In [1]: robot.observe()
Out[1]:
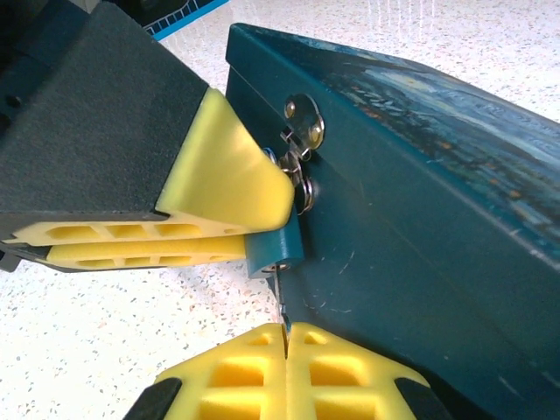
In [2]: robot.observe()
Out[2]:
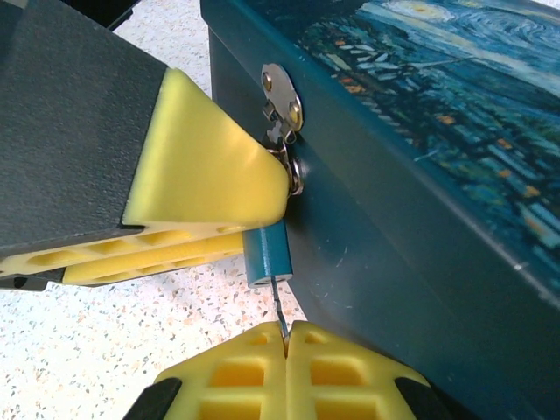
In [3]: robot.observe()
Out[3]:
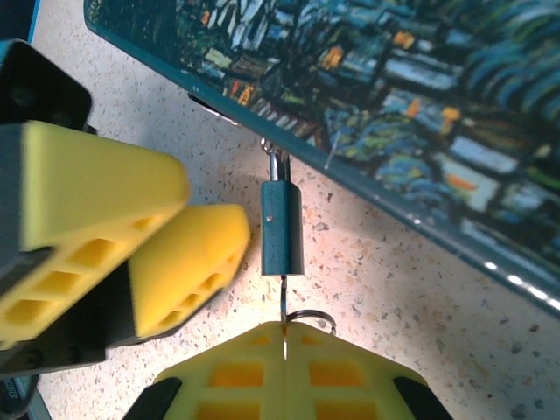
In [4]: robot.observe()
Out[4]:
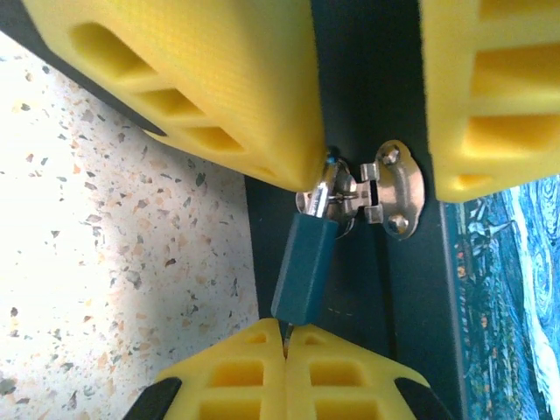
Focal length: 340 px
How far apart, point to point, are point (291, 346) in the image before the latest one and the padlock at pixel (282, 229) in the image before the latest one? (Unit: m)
0.03m
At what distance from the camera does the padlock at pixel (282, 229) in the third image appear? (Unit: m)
0.09m
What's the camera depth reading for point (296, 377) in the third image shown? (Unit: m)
0.06m
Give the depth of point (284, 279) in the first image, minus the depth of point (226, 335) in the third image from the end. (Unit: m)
-0.06m
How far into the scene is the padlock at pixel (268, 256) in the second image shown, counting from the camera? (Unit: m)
0.09m
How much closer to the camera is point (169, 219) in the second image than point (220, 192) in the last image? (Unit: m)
0.05m
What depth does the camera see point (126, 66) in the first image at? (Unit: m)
0.08m
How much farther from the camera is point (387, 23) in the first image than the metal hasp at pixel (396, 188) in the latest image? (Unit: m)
0.34m
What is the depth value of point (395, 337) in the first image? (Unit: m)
0.08m
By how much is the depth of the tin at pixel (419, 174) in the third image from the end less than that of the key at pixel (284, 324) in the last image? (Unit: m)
0.03m
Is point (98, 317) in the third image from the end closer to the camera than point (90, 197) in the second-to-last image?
no
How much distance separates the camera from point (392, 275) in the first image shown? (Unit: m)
0.08m
